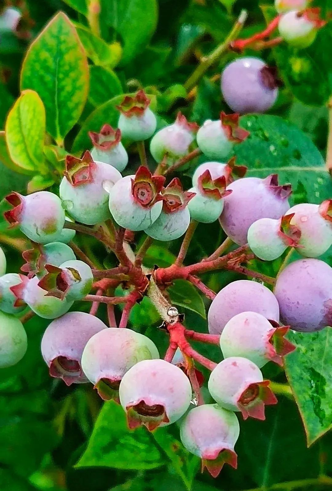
Prompt: how wide would u say the yellow-green leaf at column 57, row 75 is
Response: About 1.6 centimeters

Prompt: Can you estimate how long the yellow-green leaf at column 57, row 75 is?
Response: About 2.9 centimeters

Prompt: Give me the range from the camera to the berry calyx crown at column 146, row 187.
Response: About 12.7 centimeters

Prompt: Can you tell me which is farther away, the unripe blueberry at column 114, row 358 or the yellow-green leaf at column 57, row 75?
Response: The yellow-green leaf

Prompt: Between the yellow-green leaf at column 57, row 75 and the unripe blueberry at column 114, row 358, how far is it?
Response: About 8.7 centimeters

